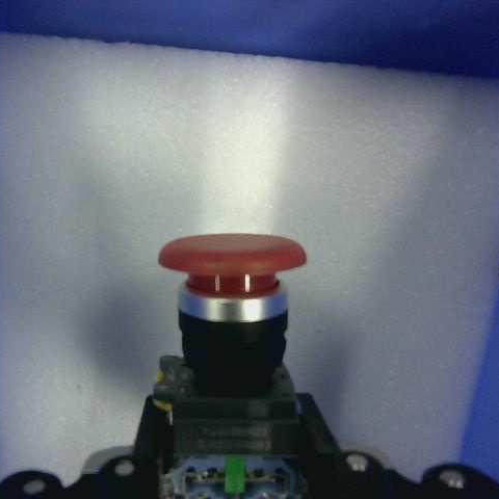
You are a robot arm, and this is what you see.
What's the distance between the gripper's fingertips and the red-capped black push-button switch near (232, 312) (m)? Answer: 0.051
